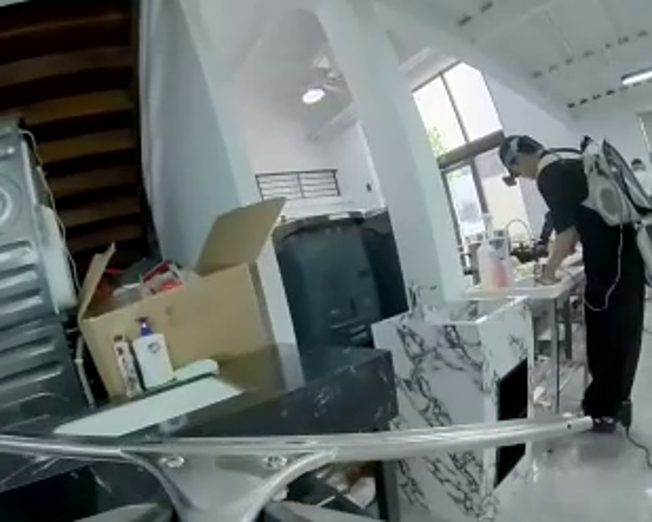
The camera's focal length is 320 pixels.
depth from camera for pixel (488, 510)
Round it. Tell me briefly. Roughly 101 centimeters from the viewpoint.
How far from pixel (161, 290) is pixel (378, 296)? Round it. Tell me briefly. 127 centimeters or so.
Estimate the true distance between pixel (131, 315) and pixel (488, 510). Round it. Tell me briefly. Straight line: 147 centimeters.
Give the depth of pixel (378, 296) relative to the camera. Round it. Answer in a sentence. It's 189 centimeters away.
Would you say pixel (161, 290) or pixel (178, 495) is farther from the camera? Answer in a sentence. That's pixel (161, 290).
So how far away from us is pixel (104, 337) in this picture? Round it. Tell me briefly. About 74 centimeters from the camera.
